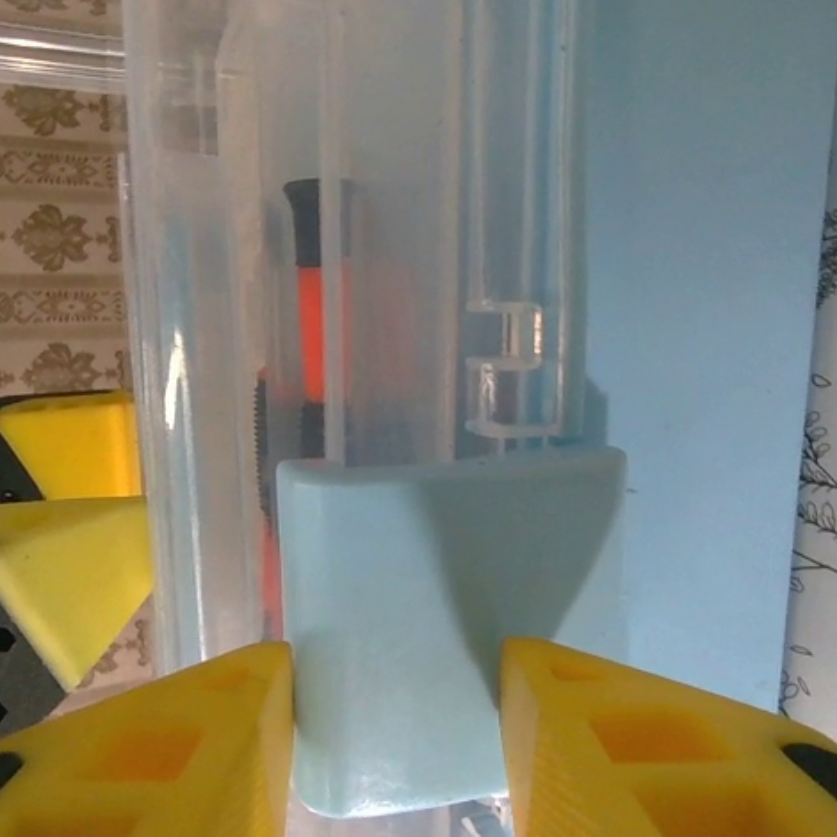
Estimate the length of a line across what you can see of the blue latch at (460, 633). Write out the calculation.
Physical size ≈ 4.5 cm
Opposite edges: (450, 463), (471, 799)
Apparent size = √((471 - 450)² + (799 - 463)²) = 337 px
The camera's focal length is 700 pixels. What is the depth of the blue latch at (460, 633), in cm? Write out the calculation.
Depth = focal length × physical size / apparent size = 700 × 4.5 / 337 = 9.3 cm
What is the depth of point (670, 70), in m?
0.116
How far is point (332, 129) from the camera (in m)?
0.093
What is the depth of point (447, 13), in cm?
9.7
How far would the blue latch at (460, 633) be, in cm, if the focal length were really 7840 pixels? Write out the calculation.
Depth = focal length × physical size / apparent size = 7840 × 4.5 / 337 = 104.7 cm
